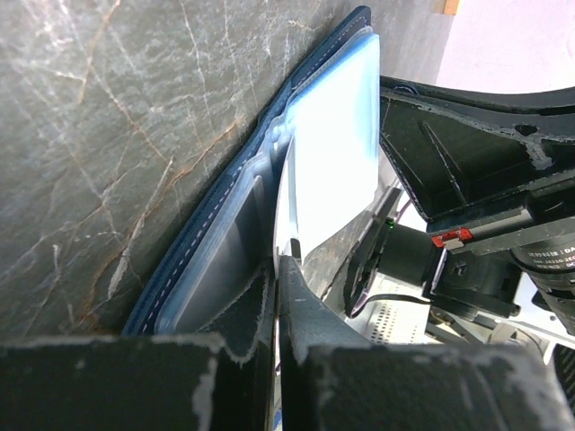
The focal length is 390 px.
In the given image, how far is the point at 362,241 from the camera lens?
1.320 feet

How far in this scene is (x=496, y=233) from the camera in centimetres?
19.3

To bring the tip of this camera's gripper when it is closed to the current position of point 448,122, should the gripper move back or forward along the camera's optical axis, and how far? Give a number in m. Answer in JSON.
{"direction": "forward", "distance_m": 0.037}

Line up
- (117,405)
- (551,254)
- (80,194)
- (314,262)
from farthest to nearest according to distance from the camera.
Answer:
(314,262), (551,254), (80,194), (117,405)

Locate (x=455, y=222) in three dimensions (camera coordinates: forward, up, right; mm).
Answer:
(203, -4, 87)

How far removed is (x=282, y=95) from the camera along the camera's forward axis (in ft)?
0.420

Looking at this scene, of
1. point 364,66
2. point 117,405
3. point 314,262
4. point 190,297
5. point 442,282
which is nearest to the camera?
point 117,405

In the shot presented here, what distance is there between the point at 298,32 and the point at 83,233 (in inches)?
3.75

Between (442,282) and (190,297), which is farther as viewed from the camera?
(442,282)

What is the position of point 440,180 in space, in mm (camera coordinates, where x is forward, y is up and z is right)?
(209, 19, 82)

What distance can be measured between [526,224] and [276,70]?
14.0cm

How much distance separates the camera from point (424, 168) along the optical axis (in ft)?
0.686

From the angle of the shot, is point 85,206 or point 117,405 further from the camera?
point 85,206

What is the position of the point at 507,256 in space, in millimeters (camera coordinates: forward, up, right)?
(382, -40, 216)

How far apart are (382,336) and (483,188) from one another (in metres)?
0.635

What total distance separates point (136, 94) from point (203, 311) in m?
0.062

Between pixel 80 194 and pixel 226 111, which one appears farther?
pixel 226 111

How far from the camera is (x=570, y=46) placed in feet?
1.740

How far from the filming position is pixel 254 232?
5.28 inches

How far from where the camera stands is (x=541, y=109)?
18.2cm

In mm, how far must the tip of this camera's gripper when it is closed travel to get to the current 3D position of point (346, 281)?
247

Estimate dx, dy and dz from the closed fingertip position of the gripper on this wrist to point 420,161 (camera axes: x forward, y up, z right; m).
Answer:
(0.058, 0.048, 0.075)

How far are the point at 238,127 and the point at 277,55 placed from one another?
0.027 metres

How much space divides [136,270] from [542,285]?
225 mm

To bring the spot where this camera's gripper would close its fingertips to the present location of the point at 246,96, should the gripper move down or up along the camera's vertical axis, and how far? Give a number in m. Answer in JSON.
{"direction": "up", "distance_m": 0.053}

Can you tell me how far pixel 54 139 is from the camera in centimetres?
6.2

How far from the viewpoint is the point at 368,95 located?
0.555 feet
